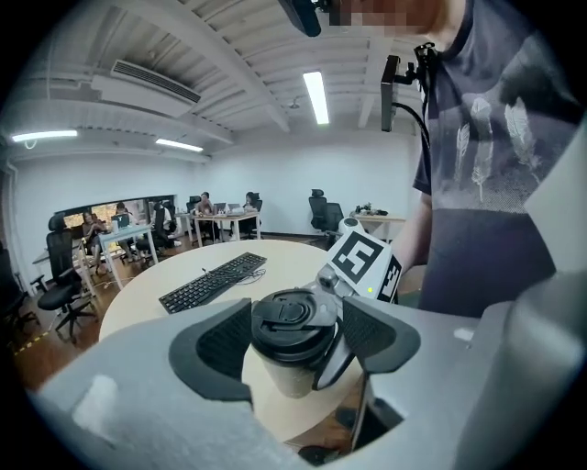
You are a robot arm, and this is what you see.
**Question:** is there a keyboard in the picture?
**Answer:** yes, a black one

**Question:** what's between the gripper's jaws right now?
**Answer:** a cup with a black lid

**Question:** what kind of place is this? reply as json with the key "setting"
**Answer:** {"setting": "office"}

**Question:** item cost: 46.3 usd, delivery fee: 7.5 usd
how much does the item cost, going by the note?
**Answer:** 46.3 usd

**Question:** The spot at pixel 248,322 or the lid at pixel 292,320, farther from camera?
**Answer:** the lid at pixel 292,320

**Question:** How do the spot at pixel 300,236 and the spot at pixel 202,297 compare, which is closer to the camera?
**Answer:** the spot at pixel 202,297

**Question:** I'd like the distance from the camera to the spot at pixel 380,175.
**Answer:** 256cm

